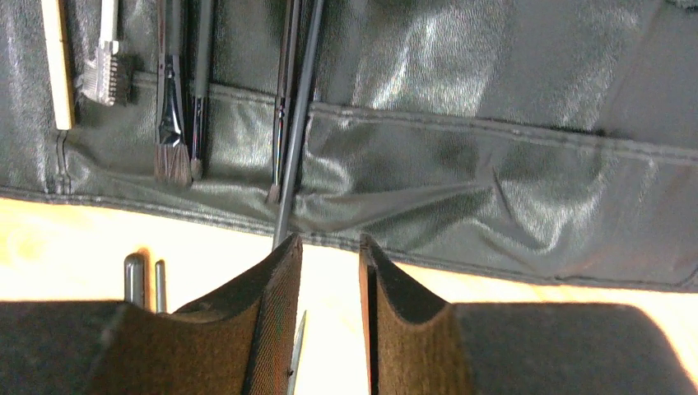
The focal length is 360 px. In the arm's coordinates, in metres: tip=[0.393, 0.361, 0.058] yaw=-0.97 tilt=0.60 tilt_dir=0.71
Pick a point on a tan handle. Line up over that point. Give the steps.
Tan handle: pixel (52, 22)
Going straight down, the gripper lands at: (338, 217)
Gap right in the picture ≈ -0.129 m
Gap up in the picture ≈ 0.092 m
Picture right, in the arm's axes = (cos(yaw), sin(yaw)) = (cos(-0.97), sin(-0.97)) = (0.565, -0.825)
Picture up, in the arm's axes = (-sin(yaw), cos(yaw)) = (0.825, 0.565)
Move = gap right * picture right + gap up * picture up = -0.129 * (0.565, -0.825) + 0.092 * (0.825, 0.565) = (0.003, 0.158) m
Target = tip + move = (0.393, 0.361) + (0.003, 0.158) = (0.396, 0.519) m
Length of the move = sqrt(0.003^2 + 0.158^2) = 0.158 m
Lined up before moving (within 0.02 m)? 0.158 >= 0.02, so no
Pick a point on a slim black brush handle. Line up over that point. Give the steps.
Slim black brush handle: pixel (301, 103)
Going straight down, the gripper lands at: (338, 217)
Gap right in the picture ≈ -0.016 m
Gap up in the picture ≈ 0.056 m
Picture right, in the arm's axes = (cos(yaw), sin(yaw)) = (cos(-0.97), sin(-0.97)) = (0.565, -0.825)
Picture up, in the arm's axes = (-sin(yaw), cos(yaw)) = (0.825, 0.565)
Move = gap right * picture right + gap up * picture up = -0.016 * (0.565, -0.825) + 0.056 * (0.825, 0.565) = (0.037, 0.045) m
Target = tip + move = (0.393, 0.361) + (0.037, 0.045) = (0.430, 0.406) m
Length of the move = sqrt(0.037^2 + 0.045^2) = 0.058 m
Lined up before moving (within 0.02 m)? 0.058 >= 0.02, so no
